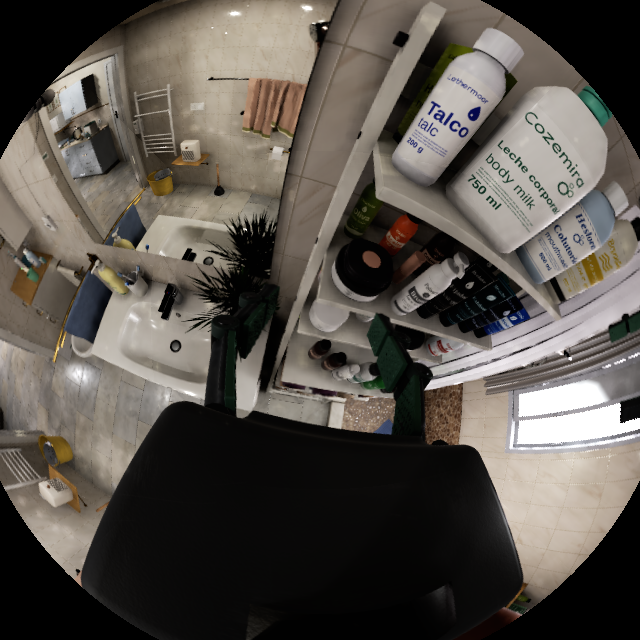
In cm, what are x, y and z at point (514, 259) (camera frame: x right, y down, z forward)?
(24.6, -7.6, 18.6)

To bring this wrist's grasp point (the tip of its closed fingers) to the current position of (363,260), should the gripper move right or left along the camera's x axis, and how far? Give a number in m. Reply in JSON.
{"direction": "right", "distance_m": 0.056}

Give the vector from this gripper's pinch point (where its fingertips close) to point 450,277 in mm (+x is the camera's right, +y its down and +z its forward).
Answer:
(156, -52, 57)

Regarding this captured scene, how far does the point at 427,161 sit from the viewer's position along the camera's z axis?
0.133m

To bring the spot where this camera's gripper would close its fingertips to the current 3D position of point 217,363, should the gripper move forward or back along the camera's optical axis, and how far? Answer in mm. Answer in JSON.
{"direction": "back", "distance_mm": 85}

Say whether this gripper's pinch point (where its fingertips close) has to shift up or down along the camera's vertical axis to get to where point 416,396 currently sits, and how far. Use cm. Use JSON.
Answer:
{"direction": "down", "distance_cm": 3.7}

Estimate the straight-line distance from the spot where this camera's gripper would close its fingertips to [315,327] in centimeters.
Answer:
30.9

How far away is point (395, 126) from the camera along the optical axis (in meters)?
0.208

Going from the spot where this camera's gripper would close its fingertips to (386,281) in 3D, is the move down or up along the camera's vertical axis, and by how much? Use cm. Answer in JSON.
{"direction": "up", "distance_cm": 5.3}

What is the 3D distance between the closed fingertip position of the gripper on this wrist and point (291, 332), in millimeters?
450

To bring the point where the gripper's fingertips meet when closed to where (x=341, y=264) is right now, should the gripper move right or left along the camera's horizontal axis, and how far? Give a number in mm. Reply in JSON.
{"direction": "right", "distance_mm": 26}

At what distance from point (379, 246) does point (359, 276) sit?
7.1 cm

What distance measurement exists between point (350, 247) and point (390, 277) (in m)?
0.070

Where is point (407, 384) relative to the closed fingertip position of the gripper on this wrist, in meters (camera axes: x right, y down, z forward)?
(0.046, 0.036, -0.058)

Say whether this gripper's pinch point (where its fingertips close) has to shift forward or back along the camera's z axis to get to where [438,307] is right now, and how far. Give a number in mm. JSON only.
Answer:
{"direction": "forward", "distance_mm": 139}

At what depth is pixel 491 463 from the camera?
91.1cm

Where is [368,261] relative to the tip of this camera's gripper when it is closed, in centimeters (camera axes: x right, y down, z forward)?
(6.3, -8.1, 11.6)

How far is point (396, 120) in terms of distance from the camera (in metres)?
0.198

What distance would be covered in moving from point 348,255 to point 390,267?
0.216ft

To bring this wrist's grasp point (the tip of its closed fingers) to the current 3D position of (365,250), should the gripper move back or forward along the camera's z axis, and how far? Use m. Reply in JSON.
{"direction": "forward", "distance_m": 0.122}
